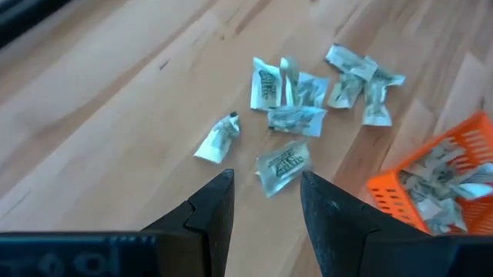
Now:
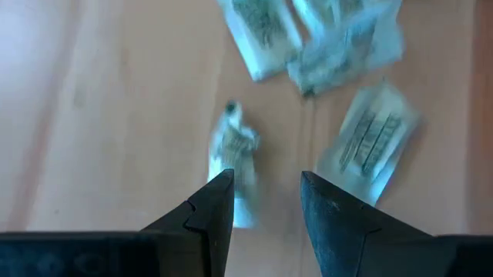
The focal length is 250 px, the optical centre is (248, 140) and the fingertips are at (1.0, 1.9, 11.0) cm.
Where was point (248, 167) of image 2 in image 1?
[227, 142]
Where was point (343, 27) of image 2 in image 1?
[300, 109]
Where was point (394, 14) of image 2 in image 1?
[322, 116]
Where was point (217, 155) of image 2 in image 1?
[217, 129]
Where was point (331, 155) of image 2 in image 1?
[267, 158]
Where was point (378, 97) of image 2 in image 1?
[299, 146]
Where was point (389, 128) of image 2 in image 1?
[298, 160]
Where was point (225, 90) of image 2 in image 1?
[235, 105]
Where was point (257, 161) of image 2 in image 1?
[232, 144]
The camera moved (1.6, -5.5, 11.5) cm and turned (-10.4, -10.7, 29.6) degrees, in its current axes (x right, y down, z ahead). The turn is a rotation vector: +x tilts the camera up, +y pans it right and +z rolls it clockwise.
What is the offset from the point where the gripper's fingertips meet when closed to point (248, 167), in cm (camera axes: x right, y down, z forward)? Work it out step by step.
In image 1: (227, 142)
Lens distortion: small
Without the rotation = (227, 142) rotated by (10.4, 10.7, -29.6) degrees = (264, 96)
Shift in y = 96 - 167 = -71 px
Pixels from centre = 96 - 140 = -44 px
Depth = (focal length * move down - pixels from centre * move ahead) / shift = (250 * (-5.5) - (-44) * 11.5) / (-71) = (-1375 - (-506)) / (-71) = -869 / (-71) = 12.2 cm
Right of the camera = (x - centre x) * depth / focal length = (248 - 248) * 12.2 / 250 = 0.0 cm
Down from the camera = (y - centre y) * depth / focal length = (167 - 140) * 12.2 / 250 = 1.3 cm
From the fingertips = (right, down, depth) - fingertips = (0.0, 1.3, 12.2) - (1.0, 1.9, 11.0) = (-1.0, -0.6, 1.2) cm
Between the fingers? maybe
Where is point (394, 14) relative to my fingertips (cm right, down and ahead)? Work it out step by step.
In image 1: (322, 116)
Lens distortion: small
Without the rotation = (322, 116) rotated by (10.4, 10.7, -29.6) degrees = (342, 16)
Shift in x = 342 - 394 = -52 px
Pixels from centre = 342 - 248 = 94 px
Depth = (focal length * move right - pixels from centre * move ahead) / shift = (250 * 1.6 - 94 * 11.5) / (-52) = (400 - 1081) / (-52) = -681 / (-52) = 13.1 cm
Right of the camera = (x - centre x) * depth / focal length = (394 - 248) * 13.1 / 250 = 7.7 cm
Down from the camera = (y - centre y) * depth / focal length = (14 - 140) * 13.1 / 250 = -6.6 cm
From the fingertips = (right, down, depth) - fingertips = (7.7, -6.6, 13.1) - (1.0, 1.9, 11.0) = (6.7, -8.5, 2.1) cm
Between the fingers? no
